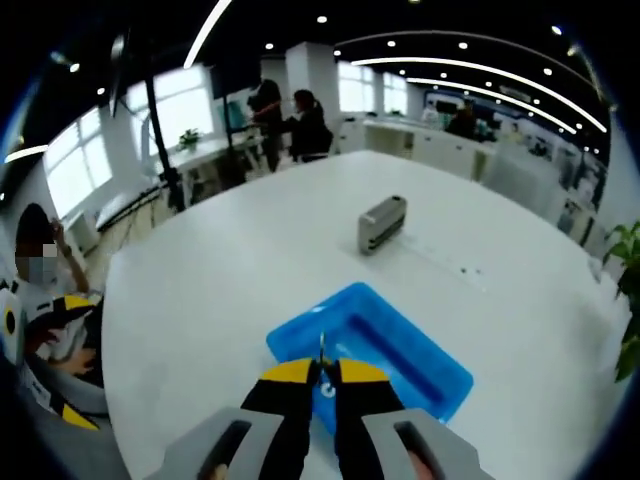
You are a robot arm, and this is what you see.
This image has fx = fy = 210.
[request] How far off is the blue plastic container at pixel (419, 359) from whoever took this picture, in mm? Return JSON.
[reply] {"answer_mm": 184}
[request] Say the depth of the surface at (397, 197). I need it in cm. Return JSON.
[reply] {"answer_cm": 36.1}
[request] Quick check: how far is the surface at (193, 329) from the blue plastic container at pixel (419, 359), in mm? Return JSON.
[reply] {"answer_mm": 291}
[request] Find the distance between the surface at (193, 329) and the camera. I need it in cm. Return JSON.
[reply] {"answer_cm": 24.8}
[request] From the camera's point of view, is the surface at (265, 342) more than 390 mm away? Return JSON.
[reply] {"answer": false}
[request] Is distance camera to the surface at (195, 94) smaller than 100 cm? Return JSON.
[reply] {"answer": false}
